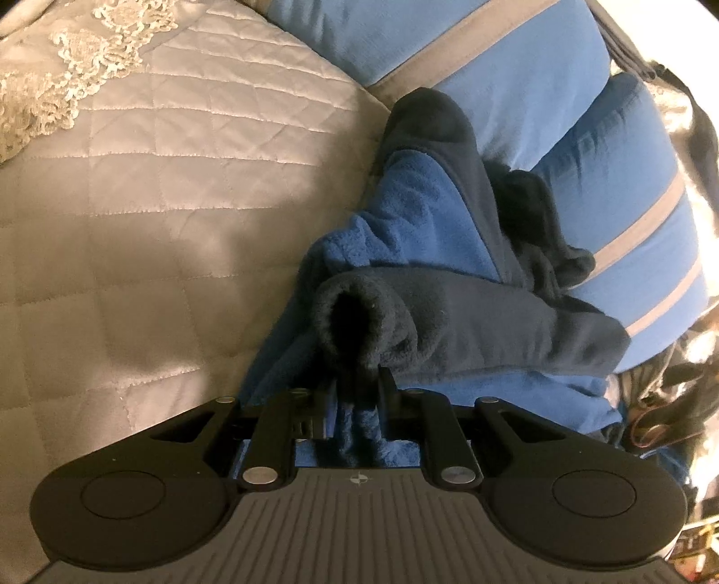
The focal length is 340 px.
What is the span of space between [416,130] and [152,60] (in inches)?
8.65

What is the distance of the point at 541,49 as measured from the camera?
241 mm

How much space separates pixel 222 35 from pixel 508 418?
35.2cm

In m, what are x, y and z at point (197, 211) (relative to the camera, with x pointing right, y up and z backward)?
(-0.091, 0.051, -0.166)

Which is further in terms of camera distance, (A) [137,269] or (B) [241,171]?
(B) [241,171]

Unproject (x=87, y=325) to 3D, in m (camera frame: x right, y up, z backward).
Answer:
(-0.123, -0.010, -0.112)

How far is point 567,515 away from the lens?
0.138 feet

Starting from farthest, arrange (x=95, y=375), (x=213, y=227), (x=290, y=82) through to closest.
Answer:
1. (x=290, y=82)
2. (x=213, y=227)
3. (x=95, y=375)

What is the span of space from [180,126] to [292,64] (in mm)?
155

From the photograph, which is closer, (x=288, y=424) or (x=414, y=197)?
(x=288, y=424)

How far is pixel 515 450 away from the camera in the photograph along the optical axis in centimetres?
6.3

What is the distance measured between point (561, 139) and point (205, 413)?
1.522ft

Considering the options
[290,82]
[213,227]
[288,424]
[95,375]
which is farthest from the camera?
[290,82]

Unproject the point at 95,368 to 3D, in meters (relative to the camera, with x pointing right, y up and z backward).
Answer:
(-0.117, -0.029, -0.110)

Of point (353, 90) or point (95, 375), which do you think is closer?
point (95, 375)

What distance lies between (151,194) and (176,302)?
64 millimetres

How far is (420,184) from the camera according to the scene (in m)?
0.204

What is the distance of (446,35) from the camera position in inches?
9.59

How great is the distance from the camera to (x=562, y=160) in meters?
0.342

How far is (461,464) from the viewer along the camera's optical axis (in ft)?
0.203

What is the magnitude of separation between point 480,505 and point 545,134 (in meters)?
0.409

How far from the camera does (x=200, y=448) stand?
6.4 centimetres

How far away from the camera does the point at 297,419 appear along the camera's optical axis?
0.087 m
